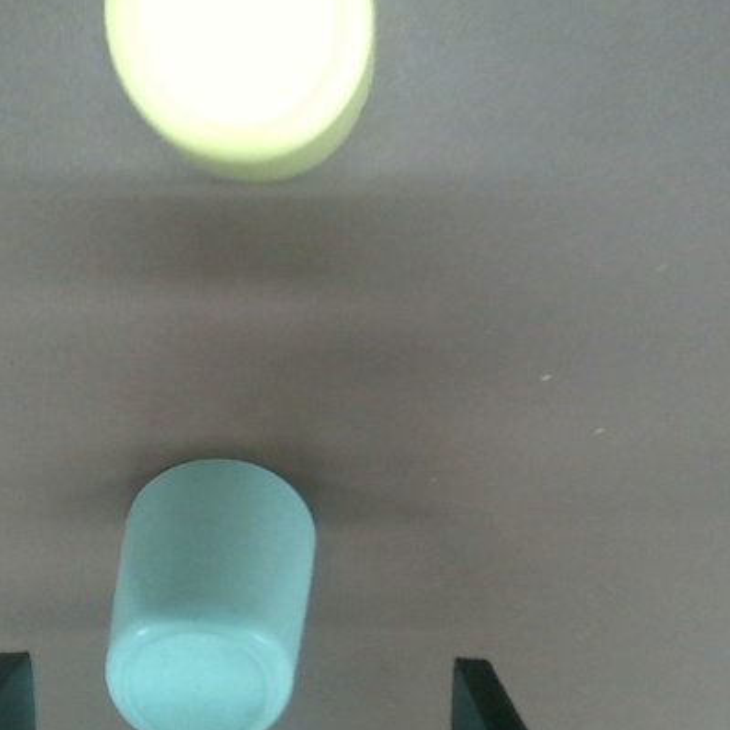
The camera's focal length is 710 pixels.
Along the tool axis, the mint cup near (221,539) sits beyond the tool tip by 72 millimetres.
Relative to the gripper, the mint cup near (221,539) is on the left.
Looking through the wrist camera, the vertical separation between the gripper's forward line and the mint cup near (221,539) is 11 millimetres up.
